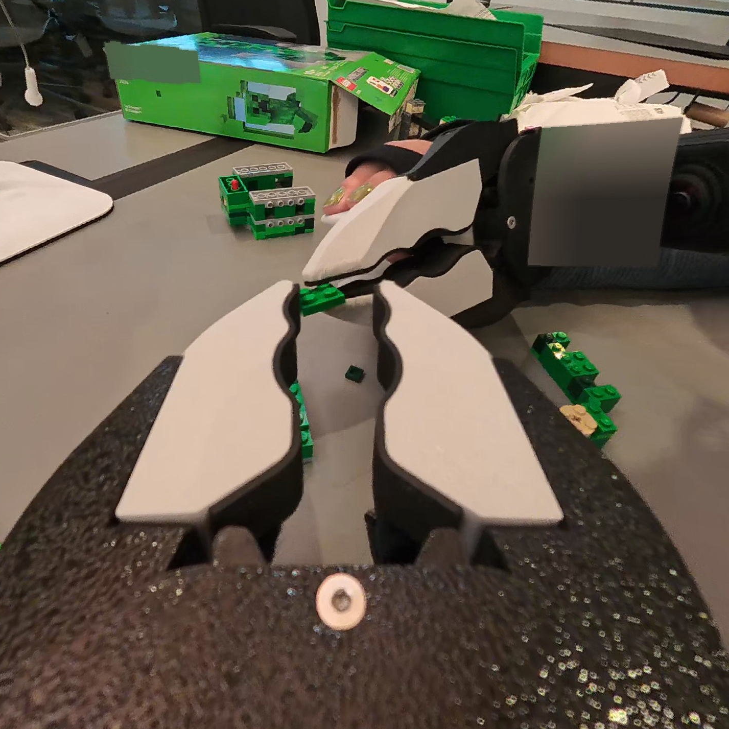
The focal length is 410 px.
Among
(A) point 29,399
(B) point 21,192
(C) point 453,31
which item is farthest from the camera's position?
(C) point 453,31

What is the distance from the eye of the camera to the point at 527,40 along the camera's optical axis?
0.628 meters

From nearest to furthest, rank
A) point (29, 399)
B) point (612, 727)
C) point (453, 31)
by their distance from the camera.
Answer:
point (612, 727), point (29, 399), point (453, 31)

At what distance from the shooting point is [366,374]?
22.8 cm

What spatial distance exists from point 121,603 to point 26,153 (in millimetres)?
503

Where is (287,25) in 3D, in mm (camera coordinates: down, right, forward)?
(-1089, -246, 1178)

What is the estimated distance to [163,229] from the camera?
30.0cm

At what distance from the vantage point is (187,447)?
0.073 metres

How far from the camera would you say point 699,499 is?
203 millimetres

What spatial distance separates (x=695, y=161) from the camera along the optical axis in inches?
5.97

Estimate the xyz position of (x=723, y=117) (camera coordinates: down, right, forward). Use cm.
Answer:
(-42.2, 60.3, 69.2)

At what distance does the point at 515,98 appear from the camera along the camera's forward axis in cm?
53.7

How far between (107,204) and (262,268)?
0.506 feet

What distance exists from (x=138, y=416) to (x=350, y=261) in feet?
0.301

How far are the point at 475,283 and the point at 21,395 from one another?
0.726 feet

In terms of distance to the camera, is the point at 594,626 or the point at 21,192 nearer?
the point at 594,626

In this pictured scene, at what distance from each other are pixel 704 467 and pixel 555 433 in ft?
0.612

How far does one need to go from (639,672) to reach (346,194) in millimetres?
174

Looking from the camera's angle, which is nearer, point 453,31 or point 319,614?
point 319,614

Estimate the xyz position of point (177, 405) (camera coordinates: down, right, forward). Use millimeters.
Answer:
(8, -37, 80)

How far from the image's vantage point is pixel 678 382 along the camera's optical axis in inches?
10.02

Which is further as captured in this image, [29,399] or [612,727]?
[29,399]

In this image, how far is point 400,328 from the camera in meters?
0.105
